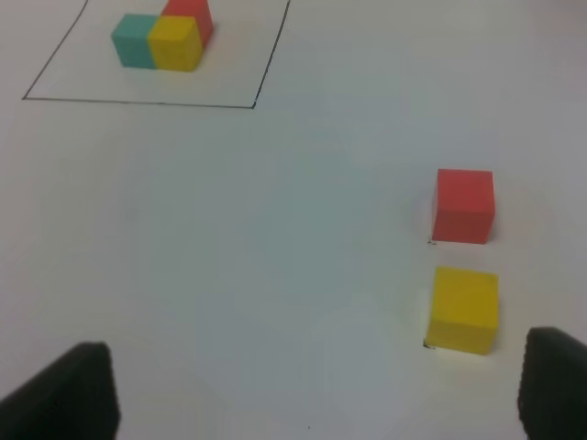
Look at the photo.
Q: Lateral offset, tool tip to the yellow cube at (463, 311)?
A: About 11.0 centimeters right.
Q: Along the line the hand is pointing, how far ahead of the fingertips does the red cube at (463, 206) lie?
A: I'd say 27.4 centimeters.
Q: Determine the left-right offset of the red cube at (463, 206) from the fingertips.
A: Just about 12.7 centimeters right.
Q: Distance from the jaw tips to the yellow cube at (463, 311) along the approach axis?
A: Approximately 20.2 centimeters.
